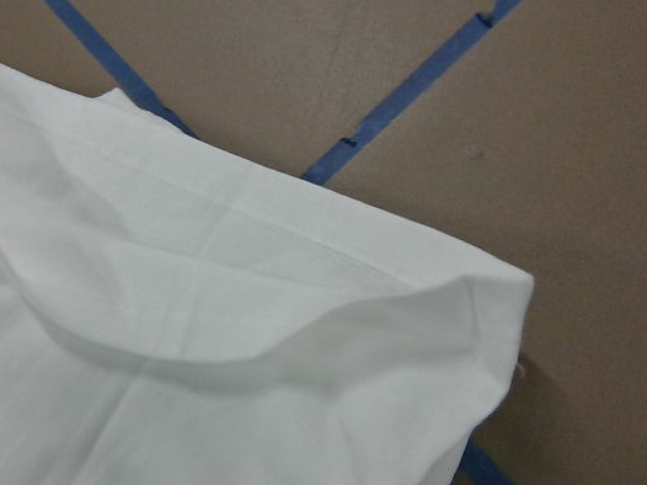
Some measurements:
- Give me the range from the camera to point <282, 26>.
- roughly 10.4 inches
- For this image, determine the depth of point <624, 207>.
- roughly 7.9 inches
- How far is it from point <603, 220> over to point <329, 394>?
- roughly 4.5 inches
- So how far away from us is point <456, 305> in this picture?
- roughly 7.5 inches
- Need depth of point <395, 362> from the camera.
- roughly 7.6 inches
- how far away is point <603, 220> from the camera in this shot
- roughly 7.9 inches
